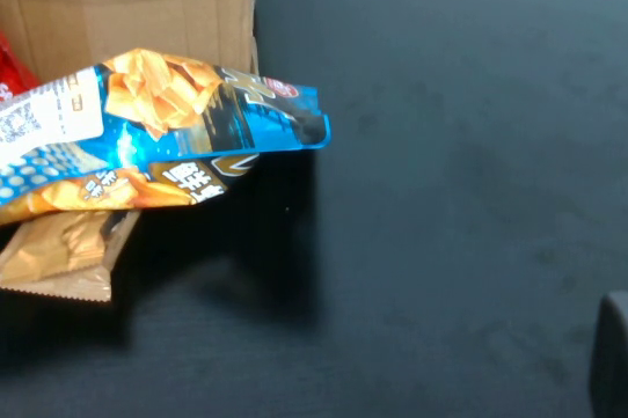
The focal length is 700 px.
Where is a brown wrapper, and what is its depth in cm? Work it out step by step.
Pixel: (60, 255)
Edge pixels: (67, 297), (70, 212)
Span in the image = √((70 − 67)² + (297 − 212)²) = 85 px
True span ≈ 4.6 cm
Distance = focal length × true span ÷ span in the image = 700 × 4.6 ÷ 85 = 37.9 cm
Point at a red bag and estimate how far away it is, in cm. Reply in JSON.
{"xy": [16, 79], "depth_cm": 40.5}
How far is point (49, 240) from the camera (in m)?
0.35
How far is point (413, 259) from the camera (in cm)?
39.4
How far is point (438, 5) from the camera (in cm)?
59.8
